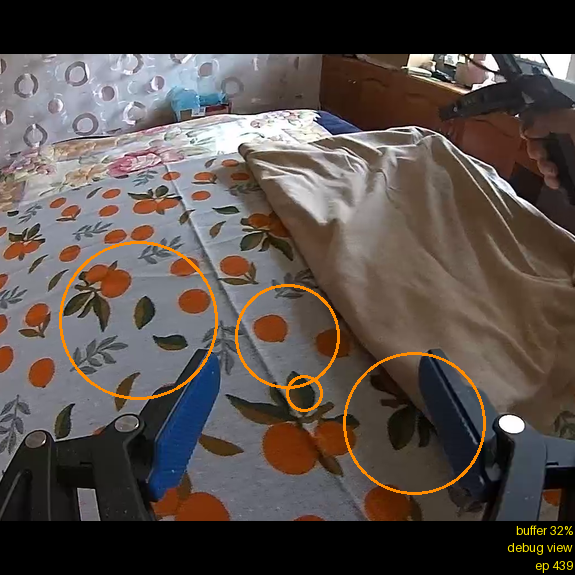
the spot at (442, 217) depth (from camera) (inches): 10.4
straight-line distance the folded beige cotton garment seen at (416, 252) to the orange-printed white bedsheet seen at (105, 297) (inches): 8.5
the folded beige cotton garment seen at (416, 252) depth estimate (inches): 9.2
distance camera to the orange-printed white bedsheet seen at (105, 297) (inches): 7.9
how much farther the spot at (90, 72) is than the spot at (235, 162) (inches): 38.9
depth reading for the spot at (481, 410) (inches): 3.0
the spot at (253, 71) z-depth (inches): 69.2
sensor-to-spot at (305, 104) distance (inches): 80.4
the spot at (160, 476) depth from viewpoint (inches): 2.6
